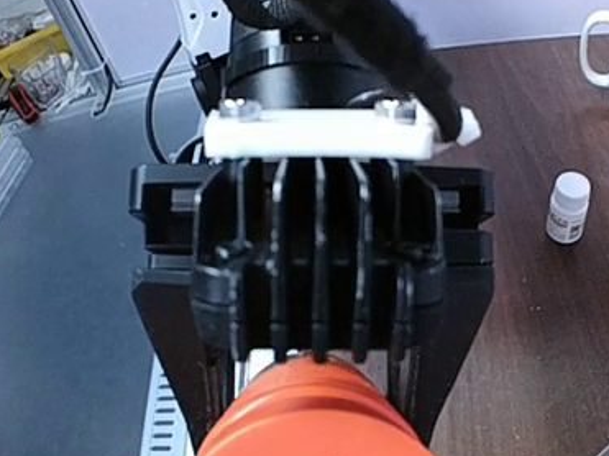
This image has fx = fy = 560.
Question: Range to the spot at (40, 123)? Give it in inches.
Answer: 30.4 in.

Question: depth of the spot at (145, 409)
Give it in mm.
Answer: 433 mm.

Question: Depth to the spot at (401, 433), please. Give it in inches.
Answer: 3.3 in.

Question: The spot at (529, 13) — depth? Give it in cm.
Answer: 67.7 cm.

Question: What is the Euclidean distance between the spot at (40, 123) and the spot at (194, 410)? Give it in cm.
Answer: 73.4 cm.

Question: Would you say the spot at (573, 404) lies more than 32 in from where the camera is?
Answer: No.

